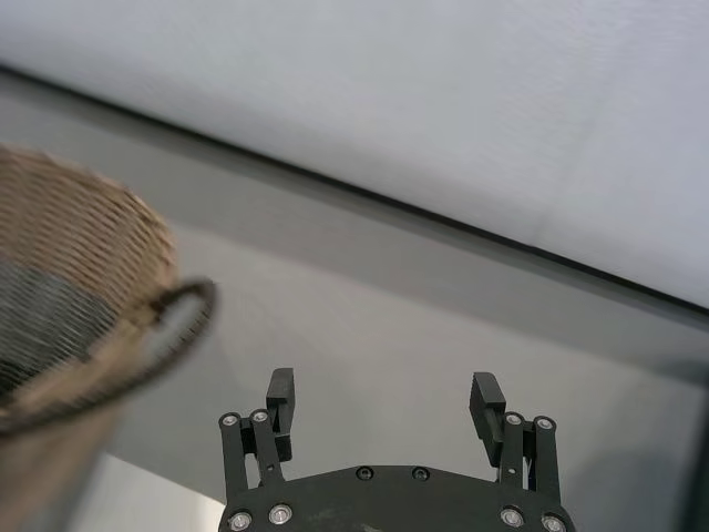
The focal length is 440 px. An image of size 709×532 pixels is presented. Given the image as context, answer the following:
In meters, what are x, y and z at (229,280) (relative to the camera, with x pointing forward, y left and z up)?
(0.619, 0.176, -0.018)

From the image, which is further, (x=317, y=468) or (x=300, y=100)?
(x=317, y=468)

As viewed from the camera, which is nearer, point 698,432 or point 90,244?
point 90,244

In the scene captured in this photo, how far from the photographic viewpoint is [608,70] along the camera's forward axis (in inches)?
20.00

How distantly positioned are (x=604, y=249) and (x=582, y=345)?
0.17 meters

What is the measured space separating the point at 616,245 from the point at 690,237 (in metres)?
0.11

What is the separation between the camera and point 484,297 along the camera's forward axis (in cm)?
66.2

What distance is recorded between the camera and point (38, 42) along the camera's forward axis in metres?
0.52

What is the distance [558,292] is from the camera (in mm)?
664

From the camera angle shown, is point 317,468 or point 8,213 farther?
point 317,468

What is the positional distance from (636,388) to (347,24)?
28.28 inches

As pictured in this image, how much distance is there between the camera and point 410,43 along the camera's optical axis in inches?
20.46

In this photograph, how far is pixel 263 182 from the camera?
0.58 metres

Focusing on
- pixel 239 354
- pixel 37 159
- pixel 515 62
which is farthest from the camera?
pixel 239 354

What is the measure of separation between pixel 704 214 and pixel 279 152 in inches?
23.31

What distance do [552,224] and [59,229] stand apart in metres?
0.61

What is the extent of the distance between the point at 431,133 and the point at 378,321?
281 millimetres

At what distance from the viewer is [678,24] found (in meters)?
0.47

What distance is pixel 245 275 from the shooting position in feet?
2.03

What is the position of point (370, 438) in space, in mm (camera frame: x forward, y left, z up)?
(702, -26, -273)

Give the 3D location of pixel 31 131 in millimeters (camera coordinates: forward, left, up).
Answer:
(563, 420, 178)

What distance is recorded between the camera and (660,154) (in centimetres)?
56.8

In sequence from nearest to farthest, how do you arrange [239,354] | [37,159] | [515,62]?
[37,159], [515,62], [239,354]
